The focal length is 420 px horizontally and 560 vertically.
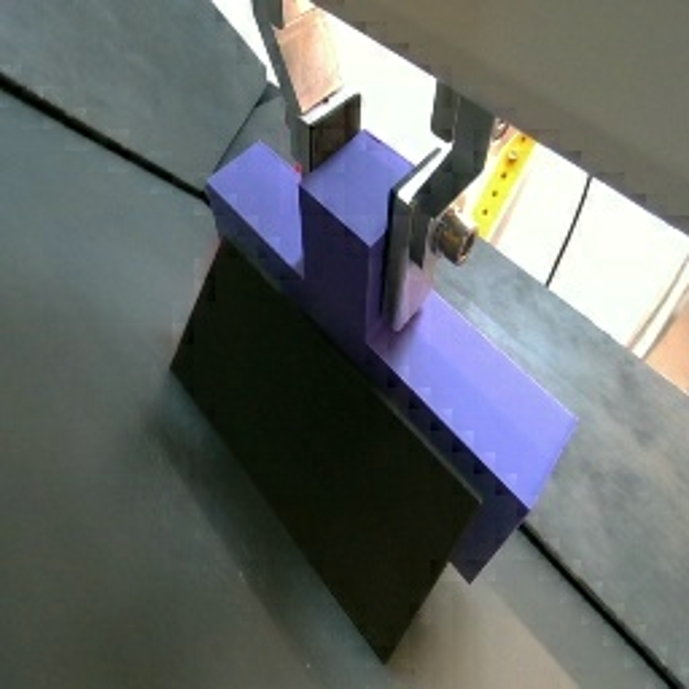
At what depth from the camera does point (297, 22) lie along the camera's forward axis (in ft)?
0.383

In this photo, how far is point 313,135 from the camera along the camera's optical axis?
0.127 metres

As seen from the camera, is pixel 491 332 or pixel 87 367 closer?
pixel 87 367

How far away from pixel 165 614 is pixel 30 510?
0.113 ft

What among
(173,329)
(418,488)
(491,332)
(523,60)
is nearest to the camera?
(523,60)

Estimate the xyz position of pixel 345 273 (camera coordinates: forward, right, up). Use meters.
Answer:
(0.131, 0.003, 0.017)

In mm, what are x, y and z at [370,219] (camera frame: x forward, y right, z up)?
(123, 10, 28)

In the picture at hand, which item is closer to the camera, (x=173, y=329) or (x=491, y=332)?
(x=173, y=329)

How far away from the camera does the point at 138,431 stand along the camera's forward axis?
13.4cm

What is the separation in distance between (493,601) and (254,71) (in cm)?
58.7

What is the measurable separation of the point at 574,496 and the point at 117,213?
36.9 cm

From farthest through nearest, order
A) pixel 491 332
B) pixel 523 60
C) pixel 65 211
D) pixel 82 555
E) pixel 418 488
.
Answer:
pixel 491 332
pixel 65 211
pixel 418 488
pixel 82 555
pixel 523 60

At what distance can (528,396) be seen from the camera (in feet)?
0.444

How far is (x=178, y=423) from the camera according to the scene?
15.1cm

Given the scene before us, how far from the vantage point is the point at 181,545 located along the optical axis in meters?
0.112

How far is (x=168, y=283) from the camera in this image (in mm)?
242

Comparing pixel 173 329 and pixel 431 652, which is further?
pixel 173 329

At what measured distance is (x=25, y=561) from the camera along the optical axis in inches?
3.33

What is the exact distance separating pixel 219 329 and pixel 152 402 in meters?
0.032

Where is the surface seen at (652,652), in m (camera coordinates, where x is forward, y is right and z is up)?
(0.278, 0.210, -0.152)

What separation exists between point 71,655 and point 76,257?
0.519ft

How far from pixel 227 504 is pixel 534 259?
2.685 ft

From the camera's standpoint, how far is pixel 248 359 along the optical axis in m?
0.158
